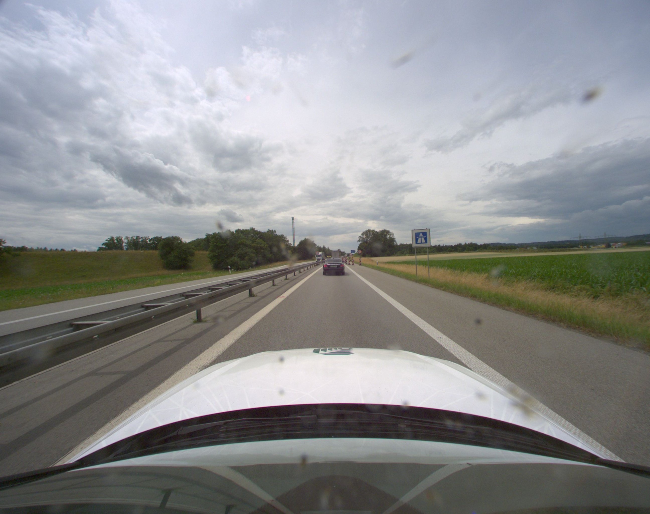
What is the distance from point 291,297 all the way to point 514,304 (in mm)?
7023

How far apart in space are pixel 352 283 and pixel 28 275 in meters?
95.7

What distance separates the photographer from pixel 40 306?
30.8 ft

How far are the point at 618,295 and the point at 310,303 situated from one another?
15292 mm

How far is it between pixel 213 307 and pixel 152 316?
13.5 ft

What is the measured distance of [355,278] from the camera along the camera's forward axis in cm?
1638

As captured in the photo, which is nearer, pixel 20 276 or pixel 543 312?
pixel 543 312

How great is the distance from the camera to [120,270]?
256ft

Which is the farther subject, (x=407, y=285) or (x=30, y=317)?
(x=407, y=285)

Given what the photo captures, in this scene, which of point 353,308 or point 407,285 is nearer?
point 353,308

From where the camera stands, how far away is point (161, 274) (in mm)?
79666

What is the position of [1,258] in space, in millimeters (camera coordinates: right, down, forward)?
(-86722, 817, 64307)

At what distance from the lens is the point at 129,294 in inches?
492

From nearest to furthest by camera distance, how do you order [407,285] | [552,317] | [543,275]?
[552,317]
[407,285]
[543,275]

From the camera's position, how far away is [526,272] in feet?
70.0

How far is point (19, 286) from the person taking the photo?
58402mm

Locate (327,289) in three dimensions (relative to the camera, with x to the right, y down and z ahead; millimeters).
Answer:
(-88, 1546, 11285)

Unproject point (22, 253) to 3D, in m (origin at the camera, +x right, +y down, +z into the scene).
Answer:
(-89.02, -0.50, 70.57)

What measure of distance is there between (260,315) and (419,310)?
424 cm

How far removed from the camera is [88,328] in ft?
9.73

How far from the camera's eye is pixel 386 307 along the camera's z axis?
7.10 metres

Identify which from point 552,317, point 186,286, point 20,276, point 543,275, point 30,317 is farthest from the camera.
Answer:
point 20,276

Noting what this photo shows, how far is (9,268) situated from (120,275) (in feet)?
75.6
